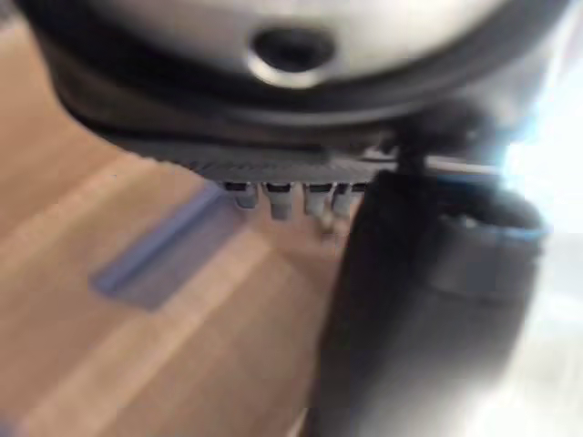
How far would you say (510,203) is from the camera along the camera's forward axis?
0.166 feet

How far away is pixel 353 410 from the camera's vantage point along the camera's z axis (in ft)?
0.212

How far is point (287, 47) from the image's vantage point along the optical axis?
4.5cm

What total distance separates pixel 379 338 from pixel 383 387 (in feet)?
0.036

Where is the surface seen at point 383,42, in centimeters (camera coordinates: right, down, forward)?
(1.3, -3.2, 4.4)

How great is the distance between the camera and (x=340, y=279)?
0.071 m

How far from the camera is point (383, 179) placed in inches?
2.39

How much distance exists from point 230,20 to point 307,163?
32mm

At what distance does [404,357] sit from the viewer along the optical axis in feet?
0.189

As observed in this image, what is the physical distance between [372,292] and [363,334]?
0.010m

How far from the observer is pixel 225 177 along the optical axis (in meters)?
0.080

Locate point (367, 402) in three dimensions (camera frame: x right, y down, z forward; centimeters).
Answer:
(1.4, 3.8, 6.2)

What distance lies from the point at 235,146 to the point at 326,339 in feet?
0.174

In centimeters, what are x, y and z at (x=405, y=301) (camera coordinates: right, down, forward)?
(2.1, 1.3, 5.6)

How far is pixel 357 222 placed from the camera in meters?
0.064

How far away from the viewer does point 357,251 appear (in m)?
0.064

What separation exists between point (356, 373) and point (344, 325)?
1.1 cm
